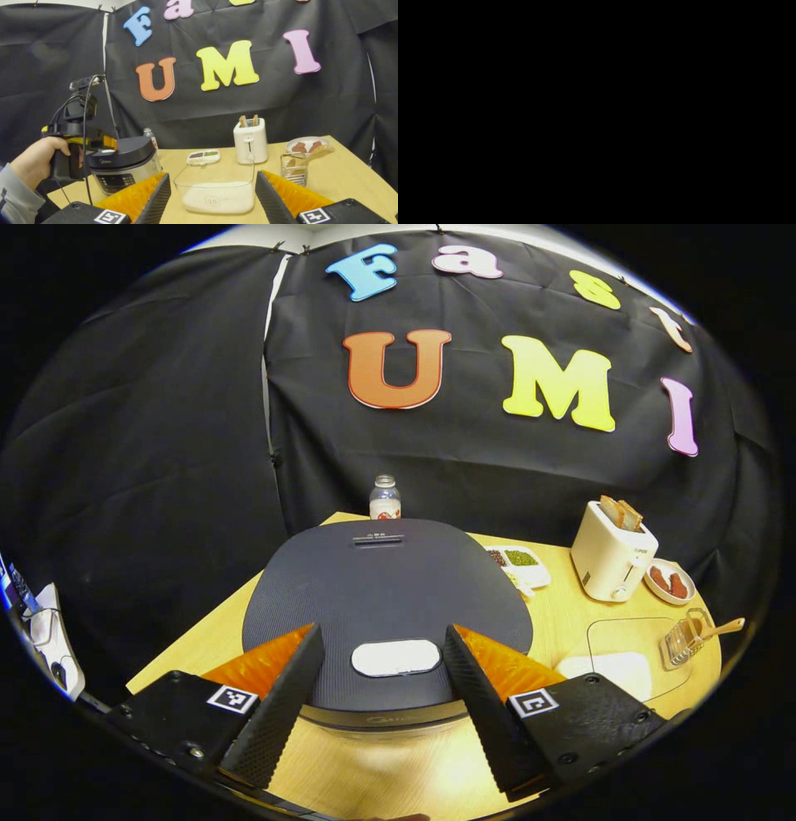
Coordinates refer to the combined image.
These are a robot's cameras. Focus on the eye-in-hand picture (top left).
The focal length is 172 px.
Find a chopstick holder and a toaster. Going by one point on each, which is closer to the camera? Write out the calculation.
Chopstick holder: at (294, 169), depth ≈ 39.7 cm
Toaster: at (251, 141), depth ≈ 63.8 cm
Depths: 39.7 < 63.8
Closer: chopstick holder
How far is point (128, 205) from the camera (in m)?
0.086
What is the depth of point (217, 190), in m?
0.365
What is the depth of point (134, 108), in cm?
112.9
